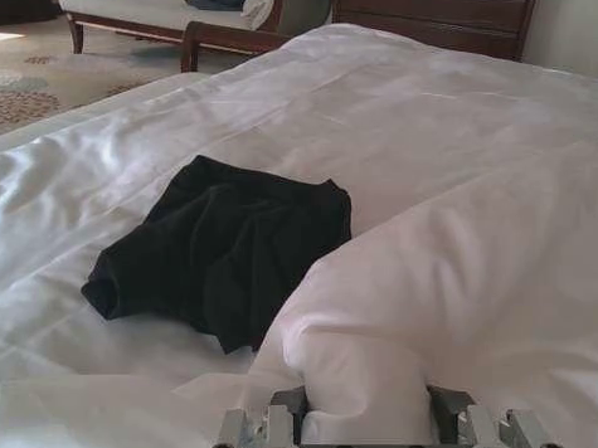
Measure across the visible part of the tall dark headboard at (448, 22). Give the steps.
Physical size ≈ 110.0 cm
Edge pixels: (338, 22), (529, 22)
Size in the image = 529 − 338 = 191 px
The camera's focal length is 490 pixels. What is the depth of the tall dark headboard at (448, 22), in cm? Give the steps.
Distance from the camera = focal length × physical size / size in the image = 490 × 110.0 / 191 = 282.2 cm
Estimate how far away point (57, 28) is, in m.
4.16
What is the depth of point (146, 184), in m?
0.66
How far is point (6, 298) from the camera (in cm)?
45.9
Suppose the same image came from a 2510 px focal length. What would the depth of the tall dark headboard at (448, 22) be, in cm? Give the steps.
Distance from the camera = focal length × physical size / size in the image = 2510 × 110.0 / 191 = 1445.5 cm
